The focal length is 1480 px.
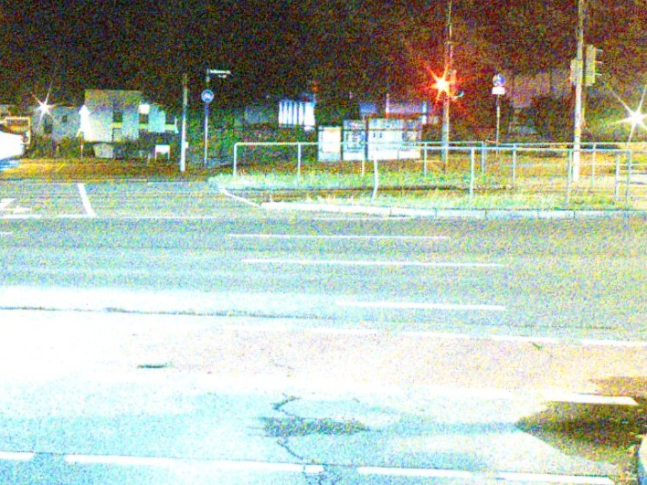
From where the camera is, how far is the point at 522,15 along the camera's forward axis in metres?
54.3

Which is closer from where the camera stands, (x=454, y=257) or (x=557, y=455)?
(x=557, y=455)

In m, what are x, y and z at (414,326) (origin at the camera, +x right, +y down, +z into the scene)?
(0.72, 0.64, 12.11)

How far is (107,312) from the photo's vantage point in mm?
12342

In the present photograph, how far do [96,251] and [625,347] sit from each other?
8.13 meters

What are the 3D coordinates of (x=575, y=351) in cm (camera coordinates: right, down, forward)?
(183, 75, 1117)

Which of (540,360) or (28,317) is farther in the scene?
(28,317)

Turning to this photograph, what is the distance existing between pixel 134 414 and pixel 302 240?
11.6m

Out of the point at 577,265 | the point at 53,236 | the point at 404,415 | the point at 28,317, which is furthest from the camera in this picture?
the point at 53,236

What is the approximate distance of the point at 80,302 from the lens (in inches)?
508

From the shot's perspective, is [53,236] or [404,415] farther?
[53,236]

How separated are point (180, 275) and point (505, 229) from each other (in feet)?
24.0

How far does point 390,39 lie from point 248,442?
44.7m

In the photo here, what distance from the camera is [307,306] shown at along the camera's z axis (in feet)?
43.4

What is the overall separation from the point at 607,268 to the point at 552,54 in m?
40.4

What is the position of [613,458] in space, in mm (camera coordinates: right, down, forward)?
(1432, 1020, 7656)

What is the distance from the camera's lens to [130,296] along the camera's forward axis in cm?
1343

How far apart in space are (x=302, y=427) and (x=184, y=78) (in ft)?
170

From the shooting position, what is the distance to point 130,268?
52.0 feet

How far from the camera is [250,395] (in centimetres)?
874

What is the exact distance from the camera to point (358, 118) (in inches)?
2435

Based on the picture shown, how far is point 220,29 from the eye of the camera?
5741cm

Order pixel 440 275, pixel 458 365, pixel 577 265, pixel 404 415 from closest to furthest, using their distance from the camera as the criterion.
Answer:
1. pixel 404 415
2. pixel 458 365
3. pixel 440 275
4. pixel 577 265
